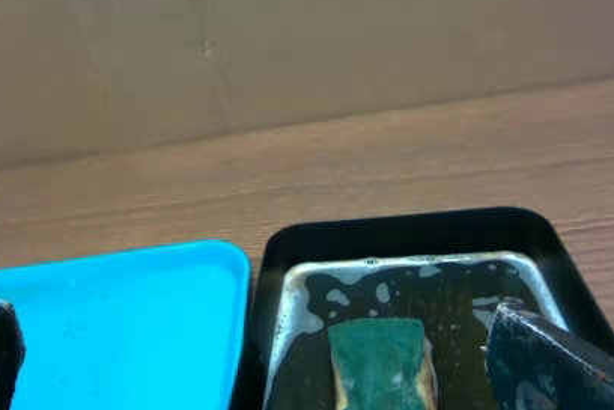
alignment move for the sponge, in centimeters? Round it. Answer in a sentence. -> Pointing the fingers straight at the sponge calls for a shift of 7 cm right and 14 cm down.
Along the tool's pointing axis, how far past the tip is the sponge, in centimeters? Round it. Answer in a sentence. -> The forward offset of the sponge from the gripper's fingertips along the tool axis is 13 cm.
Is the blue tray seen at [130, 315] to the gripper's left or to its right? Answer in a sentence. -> Horizontally, the blue tray is offset from the gripper to the left.
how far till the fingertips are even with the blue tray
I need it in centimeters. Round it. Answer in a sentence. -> Measured along the approach axis, the fingertips are short of the blue tray by 22 cm.
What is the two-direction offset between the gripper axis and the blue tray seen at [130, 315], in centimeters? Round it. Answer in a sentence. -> To line the gripper up with the blue tray seen at [130, 315] in its own frame, it should move 10 cm left and 20 cm down.
